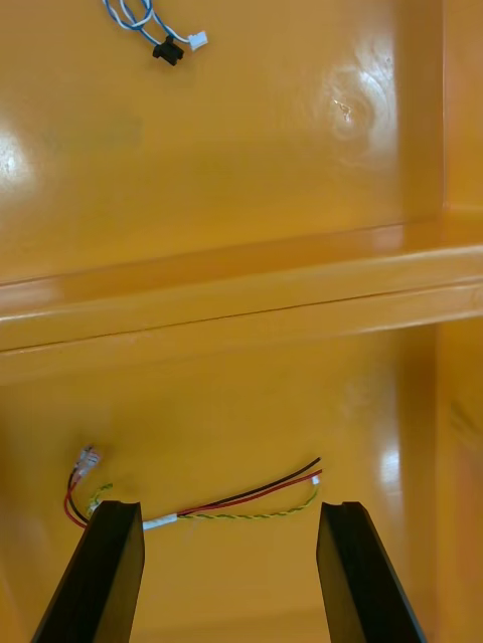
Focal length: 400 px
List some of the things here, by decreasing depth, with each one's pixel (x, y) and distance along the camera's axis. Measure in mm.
red and black cable: [293, 478], 256 mm
blue and white cable: [195, 41], 182 mm

